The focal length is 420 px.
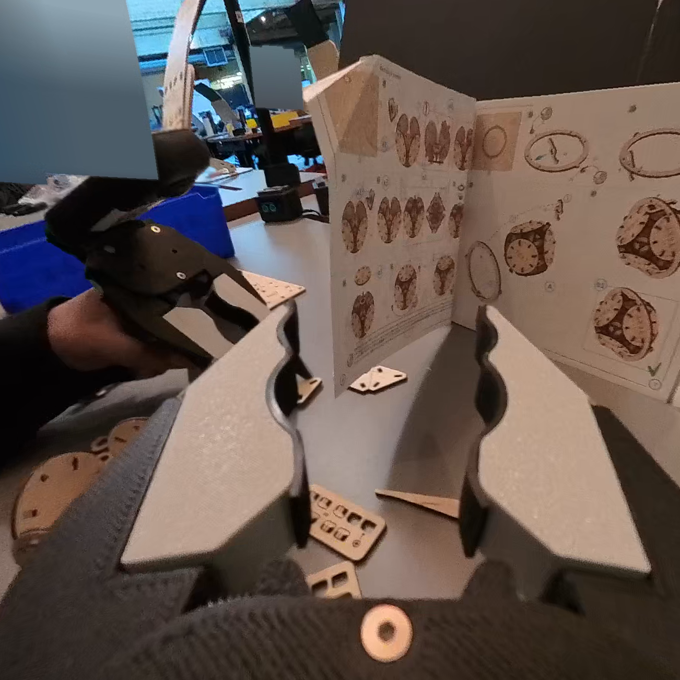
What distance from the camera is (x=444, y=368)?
0.303 meters

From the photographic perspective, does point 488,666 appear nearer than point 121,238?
Yes

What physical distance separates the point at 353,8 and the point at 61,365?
0.435m

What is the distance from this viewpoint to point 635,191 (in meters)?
0.225

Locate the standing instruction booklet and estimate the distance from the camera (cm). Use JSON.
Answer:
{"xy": [566, 221], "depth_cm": 26.0}

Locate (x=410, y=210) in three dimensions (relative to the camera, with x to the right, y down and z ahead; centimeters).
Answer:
(4.6, -8.2, 26.3)

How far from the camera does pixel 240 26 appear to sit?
1.546 meters

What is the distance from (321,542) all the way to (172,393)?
21.3cm

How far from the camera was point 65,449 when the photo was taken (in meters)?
0.341

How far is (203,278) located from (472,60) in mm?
270

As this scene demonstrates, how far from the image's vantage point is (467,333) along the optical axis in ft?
1.097

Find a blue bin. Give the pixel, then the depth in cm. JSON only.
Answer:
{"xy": [30, 267], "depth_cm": 53.0}

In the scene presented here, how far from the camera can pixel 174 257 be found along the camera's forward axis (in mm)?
306

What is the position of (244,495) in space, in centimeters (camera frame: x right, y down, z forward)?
(-1.5, 2.6, 7.2)

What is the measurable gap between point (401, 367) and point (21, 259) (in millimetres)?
463

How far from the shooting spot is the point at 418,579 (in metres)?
0.181

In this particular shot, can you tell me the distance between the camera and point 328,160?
0.646ft
